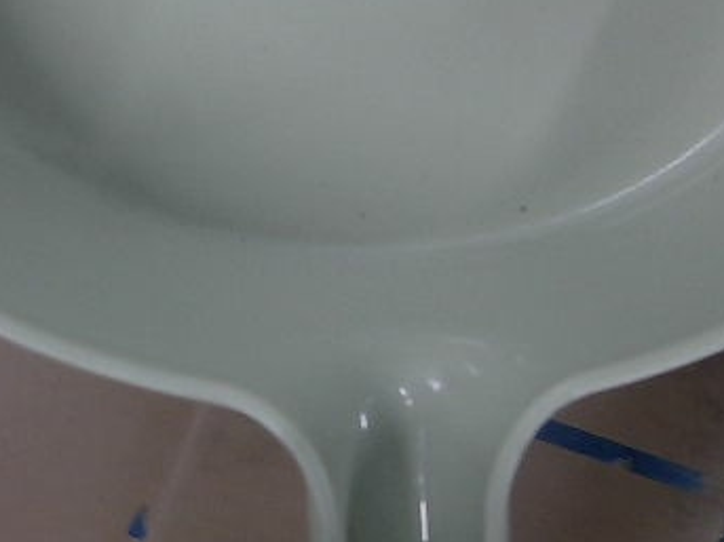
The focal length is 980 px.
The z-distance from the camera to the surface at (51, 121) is 20.3cm.
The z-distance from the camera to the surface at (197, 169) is 20.9cm.
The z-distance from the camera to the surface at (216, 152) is 21.0cm.
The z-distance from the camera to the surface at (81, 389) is 38.7cm.
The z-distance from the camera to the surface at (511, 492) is 41.2cm.
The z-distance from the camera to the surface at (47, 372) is 38.5cm.
